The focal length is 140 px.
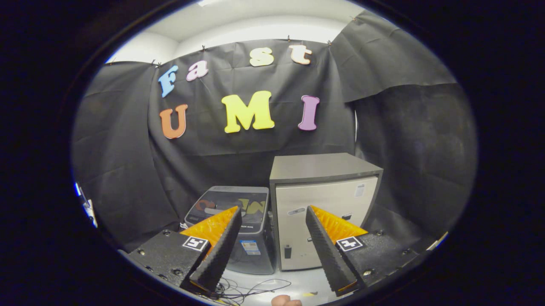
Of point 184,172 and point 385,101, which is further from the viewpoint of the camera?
point 184,172

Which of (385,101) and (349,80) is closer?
(385,101)

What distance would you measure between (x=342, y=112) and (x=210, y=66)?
921mm

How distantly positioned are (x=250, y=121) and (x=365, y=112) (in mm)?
732

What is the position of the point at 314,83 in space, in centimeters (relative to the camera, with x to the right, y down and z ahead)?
(23.3, -50.1, 71.1)

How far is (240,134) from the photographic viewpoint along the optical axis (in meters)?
0.769

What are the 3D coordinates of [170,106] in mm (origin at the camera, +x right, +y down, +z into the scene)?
(-725, -383, 669)

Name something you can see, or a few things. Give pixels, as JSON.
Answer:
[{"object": "white floor", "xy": [299, 281]}, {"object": "glossy dark lid", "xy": [227, 196]}]

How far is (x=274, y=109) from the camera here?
0.744 metres

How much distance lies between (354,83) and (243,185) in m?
1.067

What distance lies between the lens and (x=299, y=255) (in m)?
0.427

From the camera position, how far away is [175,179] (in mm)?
828

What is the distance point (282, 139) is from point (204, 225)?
72.5 centimetres

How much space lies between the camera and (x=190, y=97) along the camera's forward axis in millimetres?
674

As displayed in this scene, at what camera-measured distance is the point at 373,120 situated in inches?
25.97

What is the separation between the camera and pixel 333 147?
0.816 meters

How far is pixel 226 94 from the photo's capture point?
69.3 cm

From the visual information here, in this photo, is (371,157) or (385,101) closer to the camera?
(385,101)
